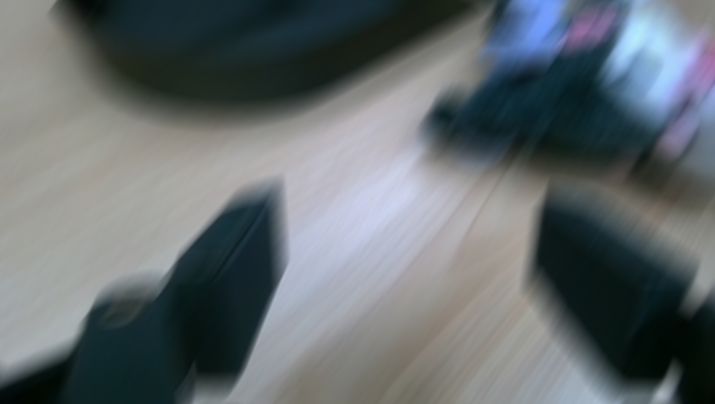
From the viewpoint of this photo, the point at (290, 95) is 0.18 m away.
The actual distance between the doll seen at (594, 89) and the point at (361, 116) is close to 0.09 m.
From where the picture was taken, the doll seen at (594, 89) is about 0.14 m away.
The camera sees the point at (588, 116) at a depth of 0.14 m.
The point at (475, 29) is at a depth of 0.23 m.
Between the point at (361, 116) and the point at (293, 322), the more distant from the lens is the point at (361, 116).
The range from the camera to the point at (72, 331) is 0.12 m.
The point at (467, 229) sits 0.15 m from the camera.
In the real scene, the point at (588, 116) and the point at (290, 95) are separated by 0.12 m, point to point.
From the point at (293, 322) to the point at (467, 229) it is 0.07 m.
